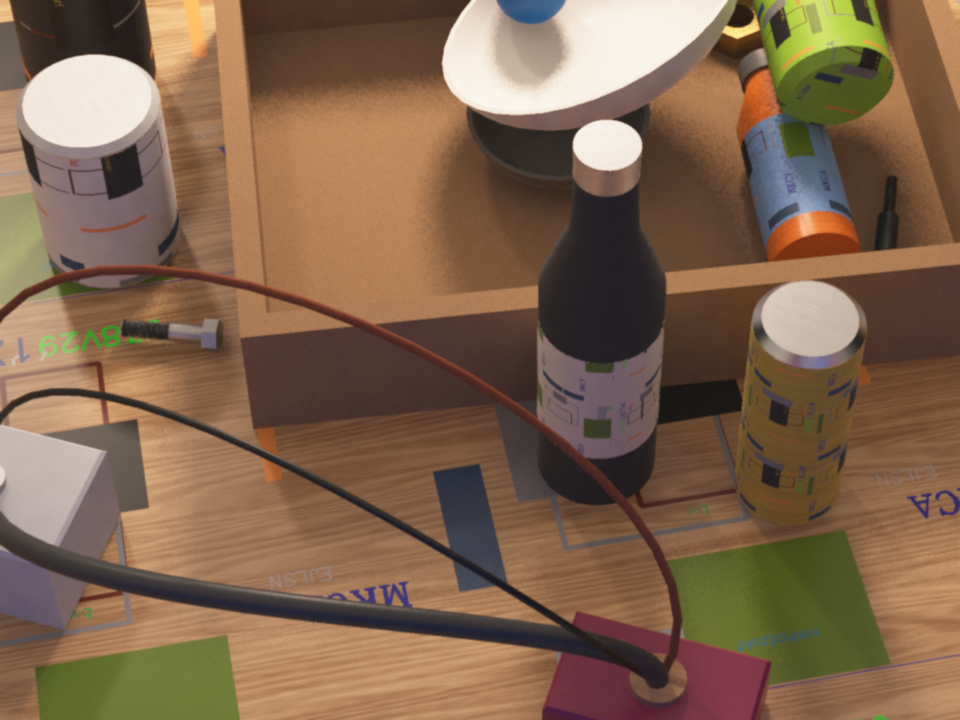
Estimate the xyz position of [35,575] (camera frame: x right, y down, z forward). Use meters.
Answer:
(-0.210, 0.102, 1.179)

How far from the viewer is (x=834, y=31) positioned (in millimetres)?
1306

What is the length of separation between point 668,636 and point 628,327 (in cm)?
14.6

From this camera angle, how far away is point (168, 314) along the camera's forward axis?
4.386 ft

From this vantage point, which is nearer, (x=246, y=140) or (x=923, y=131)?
(x=246, y=140)

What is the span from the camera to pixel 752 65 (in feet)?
4.568

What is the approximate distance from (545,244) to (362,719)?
1.009ft

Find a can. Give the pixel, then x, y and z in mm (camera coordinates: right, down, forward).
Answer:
[798, 401], at (148, 19, 1162)

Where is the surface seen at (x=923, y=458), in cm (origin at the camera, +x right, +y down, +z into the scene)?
(22.5, 5.0, 127.1)

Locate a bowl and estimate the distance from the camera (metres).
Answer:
(577, 58), 1.392 metres

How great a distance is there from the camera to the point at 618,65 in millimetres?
1369

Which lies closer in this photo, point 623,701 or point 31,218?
point 623,701

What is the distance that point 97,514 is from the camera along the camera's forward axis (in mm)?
1220

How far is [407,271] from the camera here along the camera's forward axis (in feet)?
4.427

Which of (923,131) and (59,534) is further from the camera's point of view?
(923,131)

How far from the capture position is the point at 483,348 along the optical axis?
1.259 metres

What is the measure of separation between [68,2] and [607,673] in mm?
481

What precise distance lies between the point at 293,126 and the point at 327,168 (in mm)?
39

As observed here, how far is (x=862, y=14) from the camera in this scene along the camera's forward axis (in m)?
1.319
